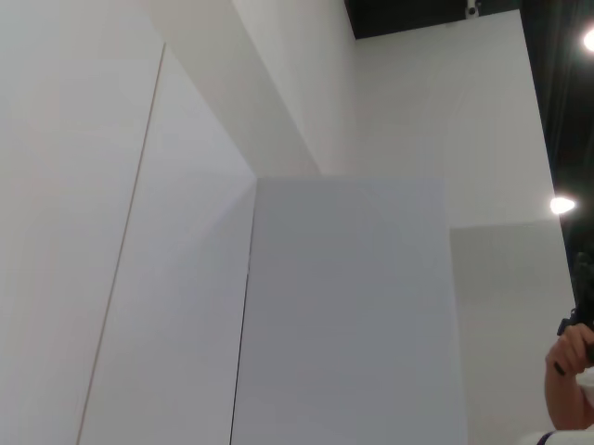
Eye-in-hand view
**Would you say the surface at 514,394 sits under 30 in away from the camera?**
No

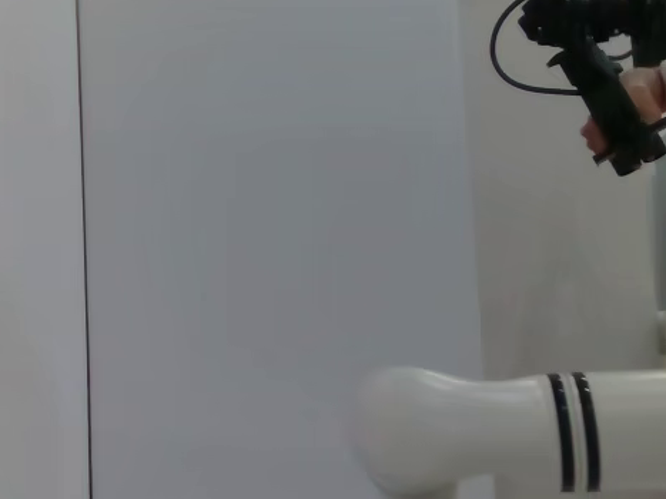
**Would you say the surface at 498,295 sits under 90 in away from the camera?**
Yes

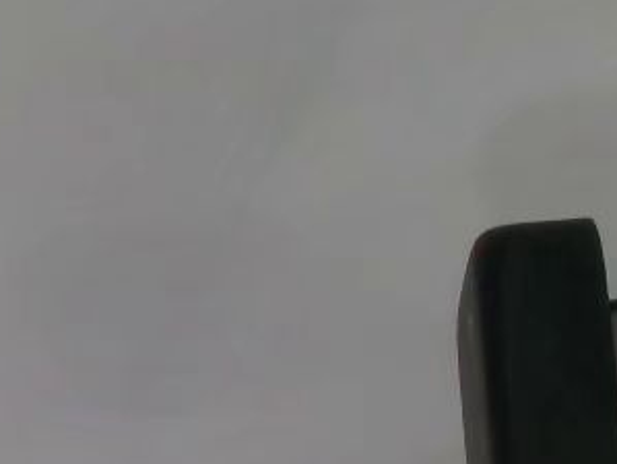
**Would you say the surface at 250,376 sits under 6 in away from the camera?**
No

